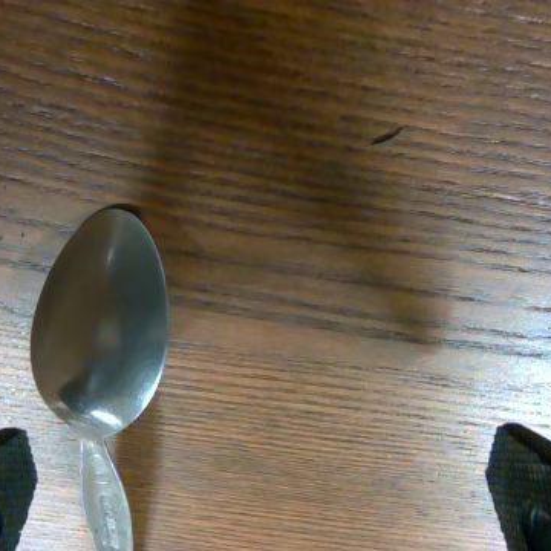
Calculate the end-effector-frame translation, excluding approach, that aligns the gripper with the spoon @ (101, 308).
Answer: left 30 mm and up 25 mm
Is the spoon @ (101, 308) beyond where the jaws end up after a 27 mm advance along their pointing direction?
Answer: no
